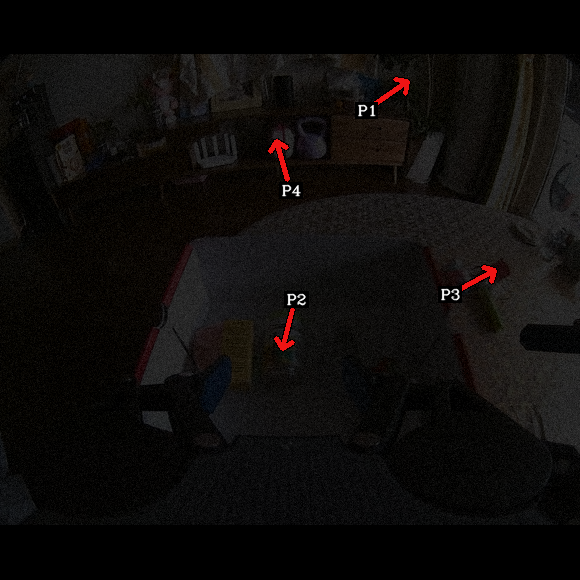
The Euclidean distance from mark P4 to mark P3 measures 55in.
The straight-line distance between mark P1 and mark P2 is 74in.
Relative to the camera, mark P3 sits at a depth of 14in.
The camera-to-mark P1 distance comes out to 48in.
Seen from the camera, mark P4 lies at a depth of 55in.
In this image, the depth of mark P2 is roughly 11in.
